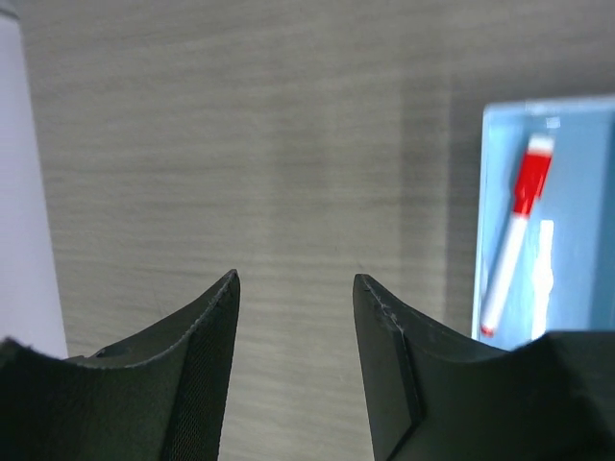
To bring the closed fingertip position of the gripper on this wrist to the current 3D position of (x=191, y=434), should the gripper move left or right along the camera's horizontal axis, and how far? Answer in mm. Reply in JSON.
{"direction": "left", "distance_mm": 22}

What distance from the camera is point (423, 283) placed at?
234 mm

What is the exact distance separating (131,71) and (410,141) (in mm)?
209

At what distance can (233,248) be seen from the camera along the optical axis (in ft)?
0.899

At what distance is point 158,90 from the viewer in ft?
0.890

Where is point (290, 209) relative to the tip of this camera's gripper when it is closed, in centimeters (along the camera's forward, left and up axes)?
(10.5, 0.9, 3.3)

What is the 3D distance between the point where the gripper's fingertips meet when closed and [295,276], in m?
0.113

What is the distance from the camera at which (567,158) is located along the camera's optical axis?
0.645 ft

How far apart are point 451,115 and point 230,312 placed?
0.166m

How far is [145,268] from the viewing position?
0.304 meters

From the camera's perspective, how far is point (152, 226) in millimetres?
295

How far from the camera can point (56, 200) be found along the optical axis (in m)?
0.324

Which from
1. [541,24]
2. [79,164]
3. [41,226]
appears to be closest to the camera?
[541,24]

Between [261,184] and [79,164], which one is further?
[79,164]

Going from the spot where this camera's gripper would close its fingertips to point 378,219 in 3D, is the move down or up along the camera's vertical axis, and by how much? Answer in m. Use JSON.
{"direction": "up", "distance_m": 0.026}

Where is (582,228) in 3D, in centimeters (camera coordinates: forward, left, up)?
(20.0, -14.7, 0.2)

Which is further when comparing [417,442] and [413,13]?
[413,13]

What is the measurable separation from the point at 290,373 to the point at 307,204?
12.6cm

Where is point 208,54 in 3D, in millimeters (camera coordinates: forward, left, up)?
(254, 68, 121)

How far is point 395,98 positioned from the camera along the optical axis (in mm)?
220

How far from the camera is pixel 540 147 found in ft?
0.617

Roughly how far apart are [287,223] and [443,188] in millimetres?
102

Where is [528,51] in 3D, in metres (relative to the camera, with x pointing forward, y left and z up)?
(0.195, -0.115, 0.095)

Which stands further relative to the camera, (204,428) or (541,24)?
(541,24)

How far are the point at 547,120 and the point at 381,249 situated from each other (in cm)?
11.4

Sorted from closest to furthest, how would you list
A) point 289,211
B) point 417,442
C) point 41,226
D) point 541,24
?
point 417,442
point 541,24
point 289,211
point 41,226

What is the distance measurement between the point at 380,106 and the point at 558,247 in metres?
0.127
